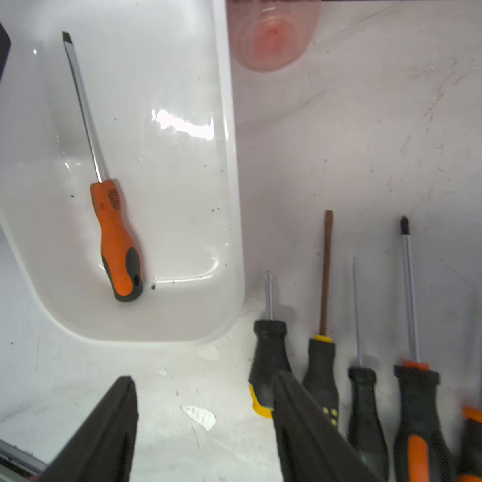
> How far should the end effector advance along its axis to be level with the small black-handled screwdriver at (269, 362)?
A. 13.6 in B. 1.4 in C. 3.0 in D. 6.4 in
C. 3.0 in
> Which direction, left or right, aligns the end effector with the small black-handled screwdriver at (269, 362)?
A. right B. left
A. right
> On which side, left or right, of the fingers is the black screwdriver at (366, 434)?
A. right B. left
A. right
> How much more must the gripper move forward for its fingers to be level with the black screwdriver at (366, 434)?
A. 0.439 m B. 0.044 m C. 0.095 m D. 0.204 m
B. 0.044 m
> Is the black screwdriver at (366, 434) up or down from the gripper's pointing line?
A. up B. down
B. down
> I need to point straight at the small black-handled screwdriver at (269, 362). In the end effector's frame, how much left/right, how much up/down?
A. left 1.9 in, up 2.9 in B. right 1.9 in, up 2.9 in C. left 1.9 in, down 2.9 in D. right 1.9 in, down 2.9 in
D. right 1.9 in, down 2.9 in
